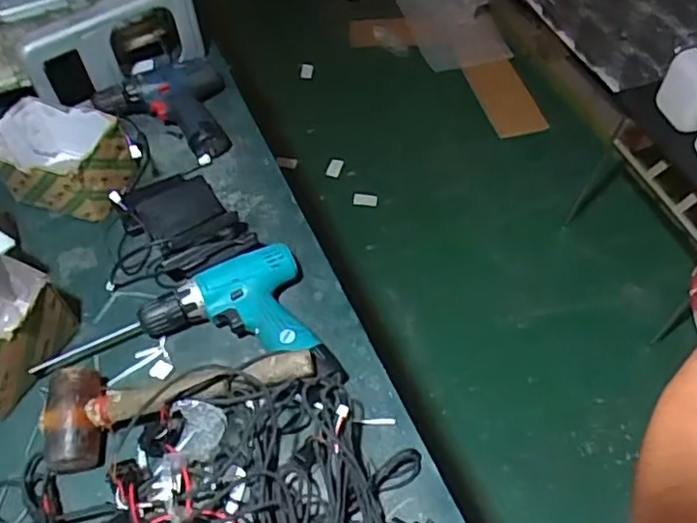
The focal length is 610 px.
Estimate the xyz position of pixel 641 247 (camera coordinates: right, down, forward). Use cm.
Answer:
(80.4, -3.8, 168.7)

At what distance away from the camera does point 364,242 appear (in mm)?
1628

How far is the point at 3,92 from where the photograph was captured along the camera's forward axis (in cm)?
83.9

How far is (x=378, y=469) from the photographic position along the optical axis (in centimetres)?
59.8

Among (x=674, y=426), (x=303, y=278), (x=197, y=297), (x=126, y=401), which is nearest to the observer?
(x=674, y=426)

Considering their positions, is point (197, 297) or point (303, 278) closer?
point (197, 297)

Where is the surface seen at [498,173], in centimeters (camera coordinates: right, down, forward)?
(45.9, -27.0, 187.7)

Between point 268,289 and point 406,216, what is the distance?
3.510 ft

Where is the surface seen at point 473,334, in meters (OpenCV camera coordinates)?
(0.305, 0.178, 1.501)

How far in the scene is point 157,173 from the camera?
836 millimetres

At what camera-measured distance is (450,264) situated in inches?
64.97

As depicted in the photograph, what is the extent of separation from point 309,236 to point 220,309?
15.8cm

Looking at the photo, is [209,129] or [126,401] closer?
[126,401]

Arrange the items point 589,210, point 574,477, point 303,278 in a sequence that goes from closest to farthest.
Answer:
point 303,278
point 574,477
point 589,210

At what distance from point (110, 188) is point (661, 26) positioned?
1.496 meters

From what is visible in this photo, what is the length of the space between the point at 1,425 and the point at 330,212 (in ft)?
3.574

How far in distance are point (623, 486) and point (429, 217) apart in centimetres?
83.4

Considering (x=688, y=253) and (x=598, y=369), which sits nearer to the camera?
(x=598, y=369)

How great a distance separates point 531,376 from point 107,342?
105.0cm

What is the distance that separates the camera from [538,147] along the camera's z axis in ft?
6.138

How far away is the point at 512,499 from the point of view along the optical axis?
1267 millimetres

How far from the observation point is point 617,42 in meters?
1.752

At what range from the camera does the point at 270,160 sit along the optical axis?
0.851m
